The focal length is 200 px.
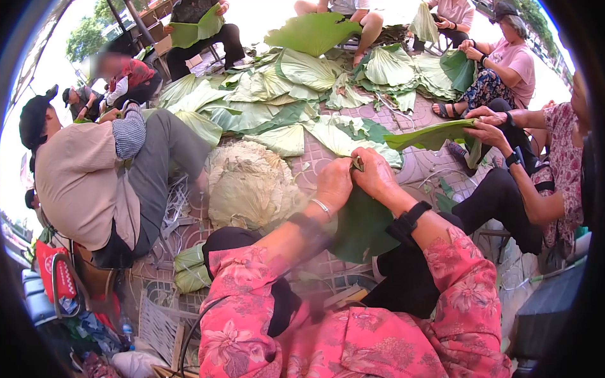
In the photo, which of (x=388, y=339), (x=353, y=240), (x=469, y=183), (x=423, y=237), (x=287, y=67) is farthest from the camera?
(x=287, y=67)

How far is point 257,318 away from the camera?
210 millimetres

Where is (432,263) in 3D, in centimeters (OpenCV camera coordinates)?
(22.2, 12.9, 26.1)

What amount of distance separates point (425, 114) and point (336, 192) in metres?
0.934

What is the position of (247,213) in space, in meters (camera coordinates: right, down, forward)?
(-0.217, 0.097, 0.745)

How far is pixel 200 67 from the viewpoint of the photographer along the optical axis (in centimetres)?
145.8

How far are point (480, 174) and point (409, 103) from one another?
0.561 meters

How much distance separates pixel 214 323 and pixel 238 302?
1.92 inches

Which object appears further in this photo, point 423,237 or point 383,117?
point 383,117

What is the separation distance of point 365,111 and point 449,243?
87.6 cm

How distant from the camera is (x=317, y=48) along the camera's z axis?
0.989 metres

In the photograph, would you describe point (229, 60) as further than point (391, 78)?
Yes

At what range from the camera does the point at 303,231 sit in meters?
0.324

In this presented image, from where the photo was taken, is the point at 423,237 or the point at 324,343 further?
the point at 423,237

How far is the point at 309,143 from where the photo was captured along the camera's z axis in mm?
923

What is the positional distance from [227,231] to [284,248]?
13.0 cm

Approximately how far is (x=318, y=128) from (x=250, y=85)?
0.457 m

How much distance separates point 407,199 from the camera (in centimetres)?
30.9

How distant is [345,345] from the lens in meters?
0.213

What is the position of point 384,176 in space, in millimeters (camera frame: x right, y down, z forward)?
(150, -22, 336)

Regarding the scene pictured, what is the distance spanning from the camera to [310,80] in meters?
0.929

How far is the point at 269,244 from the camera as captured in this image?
29.7 cm

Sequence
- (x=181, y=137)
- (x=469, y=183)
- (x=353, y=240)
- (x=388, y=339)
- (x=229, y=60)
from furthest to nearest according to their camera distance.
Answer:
(x=229, y=60) > (x=469, y=183) > (x=181, y=137) > (x=353, y=240) > (x=388, y=339)
